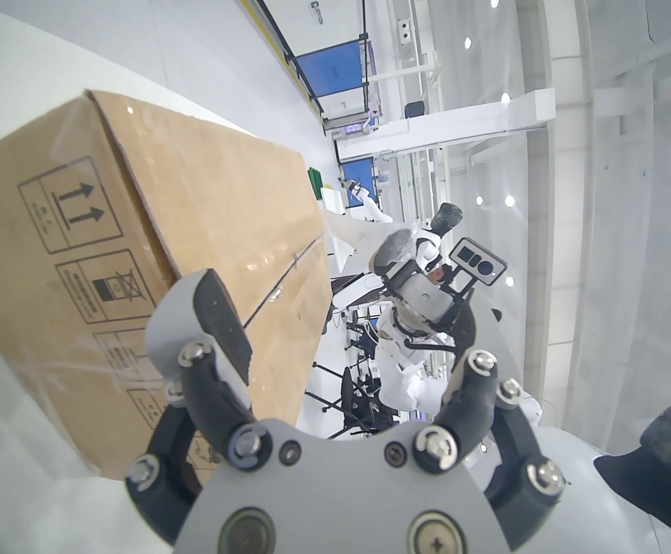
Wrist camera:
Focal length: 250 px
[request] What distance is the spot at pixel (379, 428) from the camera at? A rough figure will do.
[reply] 2.4m
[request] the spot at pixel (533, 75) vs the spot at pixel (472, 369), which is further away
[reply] The spot at pixel (533, 75)
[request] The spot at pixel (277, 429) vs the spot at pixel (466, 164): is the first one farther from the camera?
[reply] No
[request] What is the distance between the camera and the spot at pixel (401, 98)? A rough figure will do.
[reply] 5.3m
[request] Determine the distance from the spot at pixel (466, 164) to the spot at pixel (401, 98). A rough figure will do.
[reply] 2.1m
